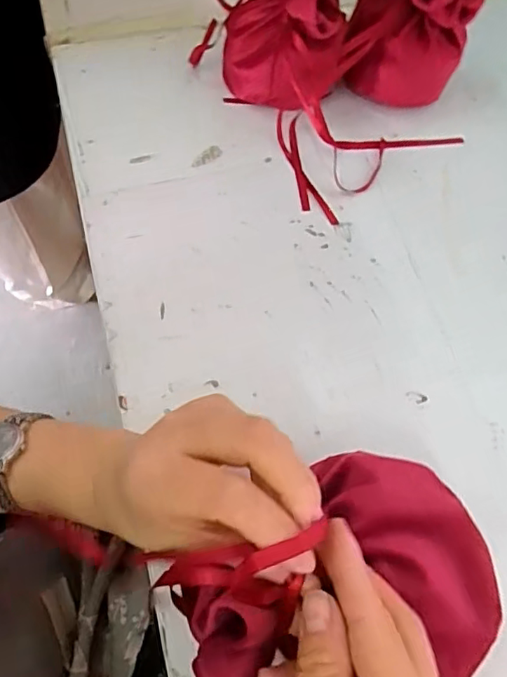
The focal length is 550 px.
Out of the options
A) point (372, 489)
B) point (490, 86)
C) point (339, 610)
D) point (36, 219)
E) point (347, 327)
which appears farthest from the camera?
point (36, 219)

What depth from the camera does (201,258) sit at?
39.2 cm

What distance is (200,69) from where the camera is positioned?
0.49 meters

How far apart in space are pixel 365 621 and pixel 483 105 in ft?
1.47

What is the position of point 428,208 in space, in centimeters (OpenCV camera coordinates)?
(13.5, -10.1, 43.4)

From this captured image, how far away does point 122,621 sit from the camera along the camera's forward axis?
37.5 centimetres

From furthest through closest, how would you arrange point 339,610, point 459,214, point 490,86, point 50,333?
point 50,333
point 490,86
point 459,214
point 339,610

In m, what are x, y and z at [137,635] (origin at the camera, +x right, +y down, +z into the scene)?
(-0.076, 0.192, 0.363)

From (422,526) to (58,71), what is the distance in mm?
473

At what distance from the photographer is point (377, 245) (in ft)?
1.34

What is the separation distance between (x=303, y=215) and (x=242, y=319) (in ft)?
0.33

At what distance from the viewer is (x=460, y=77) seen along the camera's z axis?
1.635 ft

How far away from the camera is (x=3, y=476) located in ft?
0.93

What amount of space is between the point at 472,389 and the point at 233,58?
0.31 metres

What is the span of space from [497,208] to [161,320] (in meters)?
0.28

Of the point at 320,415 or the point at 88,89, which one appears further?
the point at 88,89

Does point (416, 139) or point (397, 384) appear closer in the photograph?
point (397, 384)

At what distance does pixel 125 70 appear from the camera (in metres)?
0.49

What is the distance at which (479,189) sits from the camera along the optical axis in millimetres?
445

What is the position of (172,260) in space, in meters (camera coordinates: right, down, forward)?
(-0.058, -0.056, 0.388)

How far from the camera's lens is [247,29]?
421 mm

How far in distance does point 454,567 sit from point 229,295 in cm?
21.4
